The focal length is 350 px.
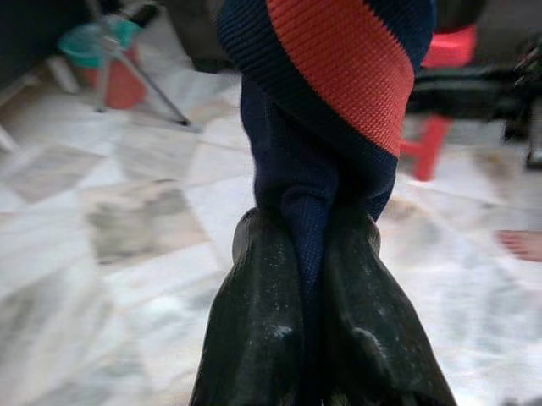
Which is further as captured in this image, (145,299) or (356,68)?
(145,299)

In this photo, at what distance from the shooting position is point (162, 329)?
2.800 ft

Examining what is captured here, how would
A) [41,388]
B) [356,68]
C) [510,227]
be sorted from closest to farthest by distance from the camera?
[356,68]
[41,388]
[510,227]

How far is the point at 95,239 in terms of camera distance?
100.9 centimetres

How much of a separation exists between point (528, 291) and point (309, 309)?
3.492 ft

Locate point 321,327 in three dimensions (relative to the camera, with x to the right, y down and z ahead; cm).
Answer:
(0.8, 2.3, 6.2)

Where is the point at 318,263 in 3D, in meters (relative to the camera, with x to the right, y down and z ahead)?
(0.008, 0.012, 0.066)

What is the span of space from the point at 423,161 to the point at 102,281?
0.991 meters

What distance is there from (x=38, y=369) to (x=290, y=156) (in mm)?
1020

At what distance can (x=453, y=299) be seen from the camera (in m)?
0.877

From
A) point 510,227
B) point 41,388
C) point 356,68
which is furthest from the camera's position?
point 510,227

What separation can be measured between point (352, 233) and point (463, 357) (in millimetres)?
920

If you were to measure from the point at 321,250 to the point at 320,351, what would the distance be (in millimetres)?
18

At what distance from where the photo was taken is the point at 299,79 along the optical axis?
0.201 ft

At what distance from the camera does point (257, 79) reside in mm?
63

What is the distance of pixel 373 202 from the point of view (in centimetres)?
8.6

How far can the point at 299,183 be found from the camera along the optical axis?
7.3 cm

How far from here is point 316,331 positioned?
6.2 centimetres

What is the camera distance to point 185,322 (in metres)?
0.860

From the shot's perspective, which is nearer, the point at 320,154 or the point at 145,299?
the point at 320,154

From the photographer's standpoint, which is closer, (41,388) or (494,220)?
(41,388)

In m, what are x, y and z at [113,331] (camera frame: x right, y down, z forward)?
(-0.403, 0.324, 0.854)

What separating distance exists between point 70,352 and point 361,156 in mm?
993
